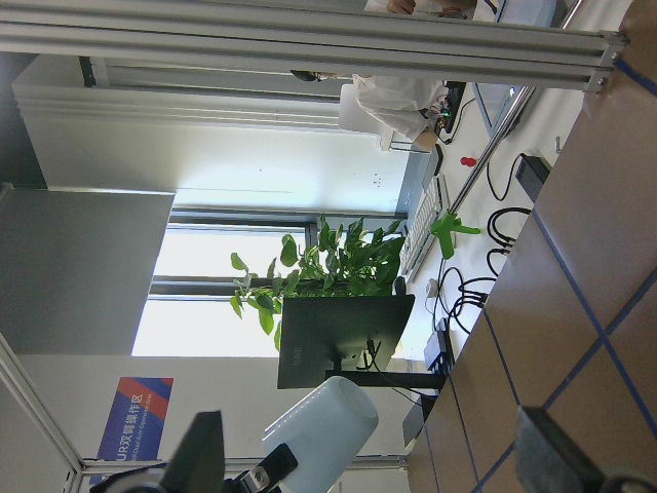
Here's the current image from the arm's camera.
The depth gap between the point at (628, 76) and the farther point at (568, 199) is 4.5 inches.
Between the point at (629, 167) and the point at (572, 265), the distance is 6.0 inches.
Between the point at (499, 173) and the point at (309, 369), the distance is 28.3 inches.
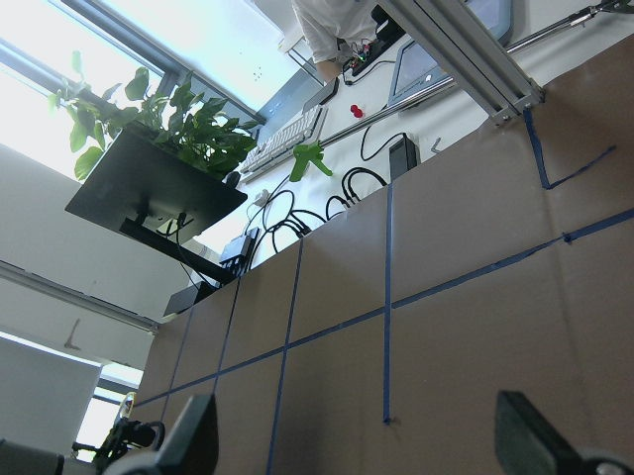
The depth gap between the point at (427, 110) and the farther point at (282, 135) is 21.0 inches.
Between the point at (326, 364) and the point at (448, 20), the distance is 19.4 inches.
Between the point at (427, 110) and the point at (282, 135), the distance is 25.0 inches.
